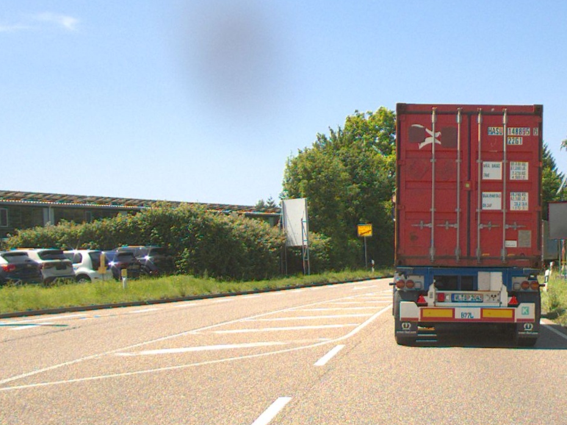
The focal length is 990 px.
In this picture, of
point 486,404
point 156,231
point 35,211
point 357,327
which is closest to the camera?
point 486,404

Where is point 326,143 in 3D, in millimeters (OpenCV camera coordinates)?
(2858, -4333, 65279)

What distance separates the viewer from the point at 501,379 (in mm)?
11904

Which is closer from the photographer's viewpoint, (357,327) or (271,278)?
(357,327)

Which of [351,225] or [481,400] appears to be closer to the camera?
[481,400]

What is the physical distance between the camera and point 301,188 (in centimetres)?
6130

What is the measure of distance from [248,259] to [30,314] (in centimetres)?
2200

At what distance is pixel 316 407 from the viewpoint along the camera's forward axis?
9907 millimetres

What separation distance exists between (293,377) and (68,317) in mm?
13694

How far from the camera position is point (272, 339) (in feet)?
58.0

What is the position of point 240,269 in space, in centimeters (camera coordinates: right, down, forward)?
(-188, 240, 4408)

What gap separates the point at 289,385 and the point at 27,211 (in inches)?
1953

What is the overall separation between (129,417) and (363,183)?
6234cm

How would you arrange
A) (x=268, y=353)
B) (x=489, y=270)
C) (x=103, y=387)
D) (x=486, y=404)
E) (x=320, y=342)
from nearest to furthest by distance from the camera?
(x=486, y=404), (x=103, y=387), (x=268, y=353), (x=320, y=342), (x=489, y=270)

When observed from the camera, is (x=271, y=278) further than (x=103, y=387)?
Yes

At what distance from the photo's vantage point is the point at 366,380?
11869mm

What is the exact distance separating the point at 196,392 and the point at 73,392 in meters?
1.33

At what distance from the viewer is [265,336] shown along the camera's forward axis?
18352 mm

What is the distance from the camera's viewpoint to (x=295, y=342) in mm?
17002

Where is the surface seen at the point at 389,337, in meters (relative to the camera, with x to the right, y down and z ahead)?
(1.96, 2.23, 18.33)

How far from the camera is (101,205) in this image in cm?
6593

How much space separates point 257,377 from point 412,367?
2.41 m

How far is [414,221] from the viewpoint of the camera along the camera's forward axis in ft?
51.2
